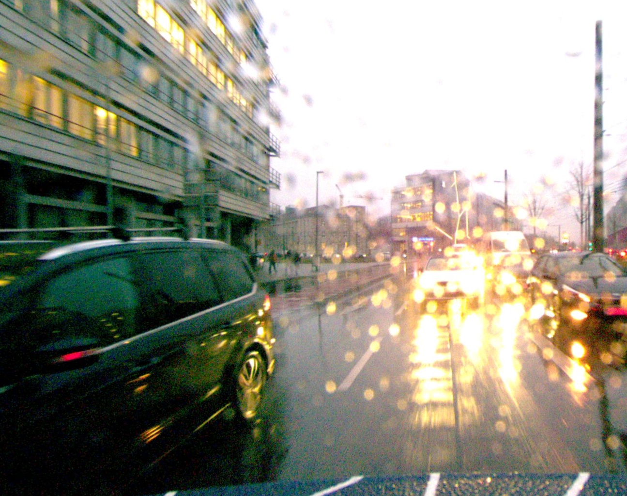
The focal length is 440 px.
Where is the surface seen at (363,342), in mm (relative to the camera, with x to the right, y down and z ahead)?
(990, 1768, 8306)

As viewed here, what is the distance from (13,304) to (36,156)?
16459 mm

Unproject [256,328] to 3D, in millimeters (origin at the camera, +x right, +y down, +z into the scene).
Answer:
(-490, 799, 4674)

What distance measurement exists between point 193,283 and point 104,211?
2000cm

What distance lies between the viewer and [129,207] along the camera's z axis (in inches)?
910

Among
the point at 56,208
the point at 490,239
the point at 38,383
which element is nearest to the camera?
the point at 38,383

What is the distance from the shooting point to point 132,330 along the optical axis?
3.19 metres

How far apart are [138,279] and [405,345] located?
17.5ft

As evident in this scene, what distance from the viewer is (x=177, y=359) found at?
3489 mm

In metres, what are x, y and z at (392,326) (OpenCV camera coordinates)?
(1.84, 1.78, 9.93)

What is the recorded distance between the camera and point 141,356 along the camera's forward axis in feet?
10.5

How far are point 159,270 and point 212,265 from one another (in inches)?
31.5

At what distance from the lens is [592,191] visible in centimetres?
1682

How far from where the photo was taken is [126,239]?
23.1m

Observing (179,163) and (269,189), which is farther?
(269,189)

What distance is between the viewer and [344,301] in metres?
15.8

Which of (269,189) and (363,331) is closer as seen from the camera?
(363,331)

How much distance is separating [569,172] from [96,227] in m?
20.6

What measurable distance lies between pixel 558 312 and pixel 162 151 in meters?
21.8

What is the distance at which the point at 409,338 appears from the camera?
831 centimetres

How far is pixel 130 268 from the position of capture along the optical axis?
3.54 metres

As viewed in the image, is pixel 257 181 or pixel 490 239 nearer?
pixel 490 239

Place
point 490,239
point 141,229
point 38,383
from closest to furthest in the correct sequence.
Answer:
point 38,383
point 490,239
point 141,229
